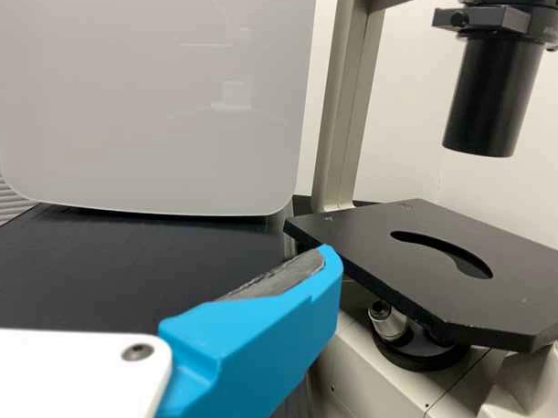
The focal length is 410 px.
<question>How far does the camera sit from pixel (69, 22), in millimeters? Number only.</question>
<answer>389</answer>
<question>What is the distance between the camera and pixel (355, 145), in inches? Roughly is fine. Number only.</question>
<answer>18</answer>
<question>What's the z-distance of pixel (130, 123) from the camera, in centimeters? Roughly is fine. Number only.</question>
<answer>43</answer>
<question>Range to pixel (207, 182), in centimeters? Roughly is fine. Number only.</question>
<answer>45</answer>
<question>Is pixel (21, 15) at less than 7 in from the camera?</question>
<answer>no</answer>
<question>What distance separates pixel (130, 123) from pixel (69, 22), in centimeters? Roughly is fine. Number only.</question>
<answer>10</answer>
